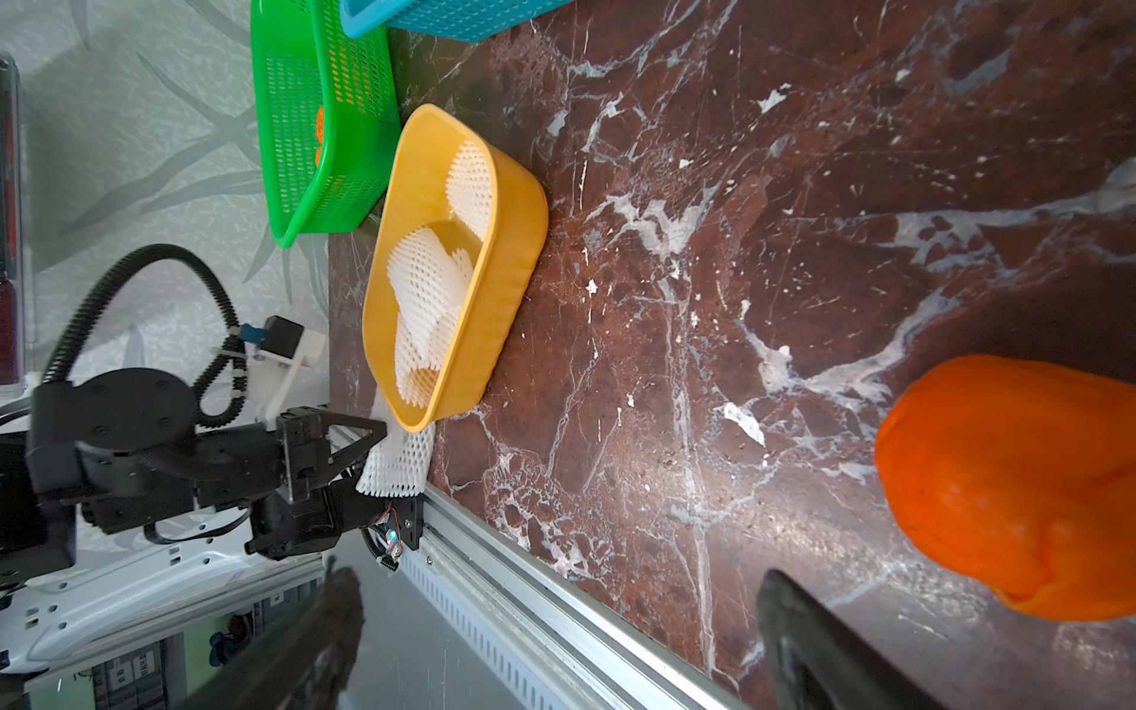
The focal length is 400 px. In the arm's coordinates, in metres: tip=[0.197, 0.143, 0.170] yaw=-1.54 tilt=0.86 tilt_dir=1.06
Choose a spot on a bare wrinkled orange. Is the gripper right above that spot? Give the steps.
Bare wrinkled orange: at (1007, 439)
Where the gripper would land: (776, 446)
Offset right in the image ≈ 0.077 m
Offset up in the image ≈ 0.029 m
Image right, in the arm's axes = (cos(yaw), sin(yaw)) = (cos(-1.54), sin(-1.54)) = (0.031, -1.000)
Image up, in the arm's axes = (-sin(yaw), cos(yaw)) = (1.000, 0.031)
Move = offset right × image right + offset up × image up = 0.077 × (0.031, -1.000) + 0.029 × (1.000, 0.031) = (0.031, -0.076) m
Target = tip + move = (0.197, 0.143) + (0.031, -0.076) = (0.228, 0.067) m
Length of the move = √(0.031² + (-0.076)²) = 0.082 m
Lined up (within 0.02 m)? 0.082 ≥ 0.02, so no
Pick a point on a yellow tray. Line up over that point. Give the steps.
Yellow tray: at (435, 134)
Where the gripper would land: (776, 446)
Offset right in the image ≈ -0.248 m
Offset up in the image ≈ 0.207 m
Image right, in the arm's axes = (cos(yaw), sin(yaw)) = (cos(-1.54), sin(-1.54)) = (0.031, -1.000)
Image up, in the arm's axes = (-sin(yaw), cos(yaw)) = (1.000, 0.031)
Move = offset right × image right + offset up × image up = -0.248 × (0.031, -1.000) + 0.207 × (1.000, 0.031) = (0.199, 0.254) m
Target = tip + move = (0.197, 0.143) + (0.199, 0.254) = (0.396, 0.397) m
Length of the move = √(0.199² + 0.254²) = 0.323 m
Lined up to begin with (within 0.02 m)? 0.323 ≥ 0.02, so no
